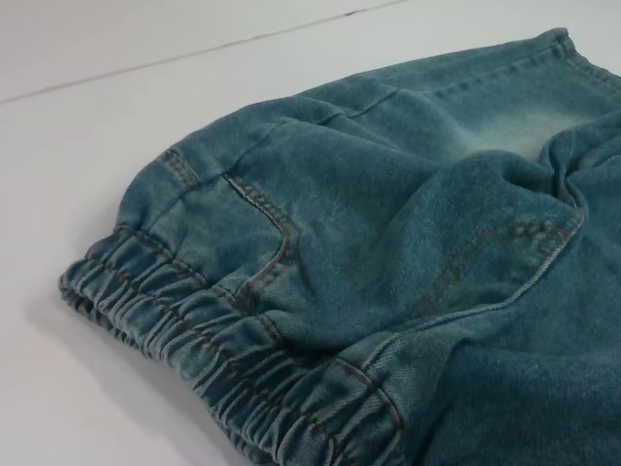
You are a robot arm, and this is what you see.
Input: At what distance from the camera does the point at <90, 359> appear (meters)?
Output: 0.250
Input: At what distance from the camera does the point at <150, 446> appear (meters)?
Output: 0.226
Input: At what distance from the camera does the point at <406, 427> appear (meters)?
Output: 0.226
Input: At what distance from the camera does the point at <41, 65> appear (meters)?
Output: 0.415
